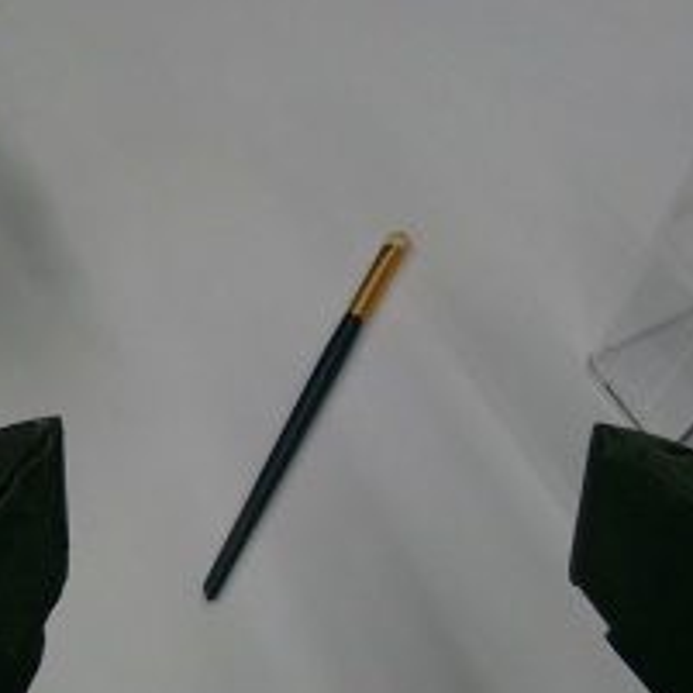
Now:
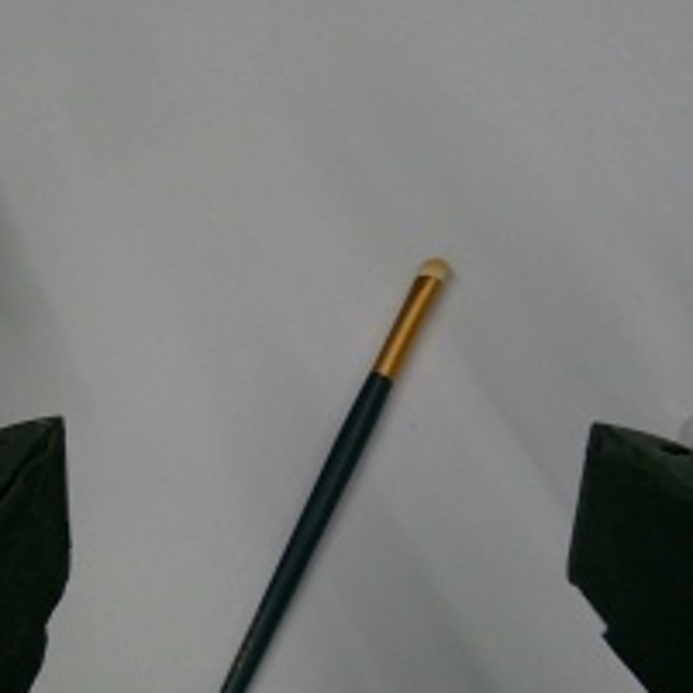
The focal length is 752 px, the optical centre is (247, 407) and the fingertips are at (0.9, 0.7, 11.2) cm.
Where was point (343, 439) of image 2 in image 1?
[319, 370]
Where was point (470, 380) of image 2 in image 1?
[425, 330]
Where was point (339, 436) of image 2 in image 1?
[313, 372]
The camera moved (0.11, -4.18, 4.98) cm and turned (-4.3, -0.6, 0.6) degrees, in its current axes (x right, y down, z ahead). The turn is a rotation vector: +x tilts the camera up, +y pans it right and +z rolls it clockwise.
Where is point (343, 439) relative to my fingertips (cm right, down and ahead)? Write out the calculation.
Same point in image 1: (319, 370)
Lens distortion: small
Without the rotation = (319, 370) rotated by (4.3, 0.6, -0.6) degrees = (327, 312)
Parallax in y = 312 − 439 = -127 px
Pixels from centre = 312 − 407 = -95 px
Depth = (focal length × move down − pixels from centre × move ahead) ÷ parallax = (752 × (-4.18) − (-95) × 4.98) ÷ (-127) = (-3143.36 − (-473.1)) ÷ (-127) = -2670.26 ÷ (-127) = 21.0 cm
Right of the camera = (x − centre x) × depth ÷ focal length = (343 − 247) × 21.0 ÷ 752 = 2.7 cm
Down from the camera = (y − centre y) × depth ÷ focal length = (439 − 407) × 21.0 ÷ 752 = 0.9 cm
From the fingertips = (right, down, depth) − fingertips = (2.7, 0.9, 21.0) − (0.9, 0.7, 11.2) = (1.8, 0.2, 9.8) cm
Would the fingertips close on that exact spot? no
